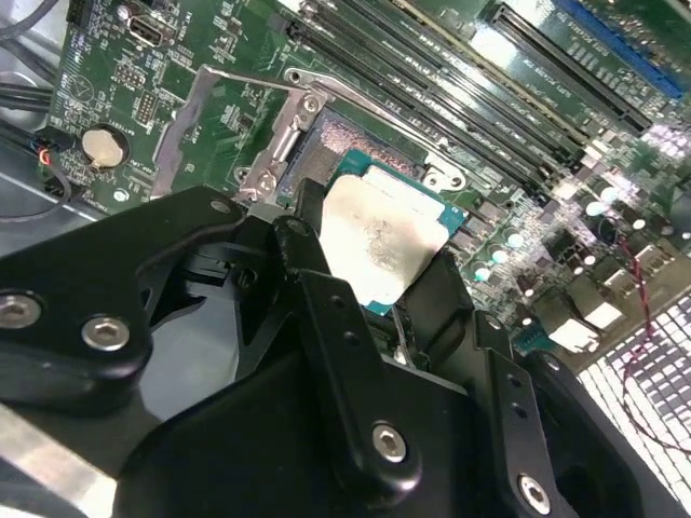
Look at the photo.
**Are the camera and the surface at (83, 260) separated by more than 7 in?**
No.

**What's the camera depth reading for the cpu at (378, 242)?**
5.7 in.

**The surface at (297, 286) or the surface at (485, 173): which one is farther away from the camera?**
The surface at (485, 173).

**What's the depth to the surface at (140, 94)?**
8.0 in.

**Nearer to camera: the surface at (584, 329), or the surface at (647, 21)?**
The surface at (647, 21).

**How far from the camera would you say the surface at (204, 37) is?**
7.4 in.

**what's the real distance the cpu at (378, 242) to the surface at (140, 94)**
5.7 in.

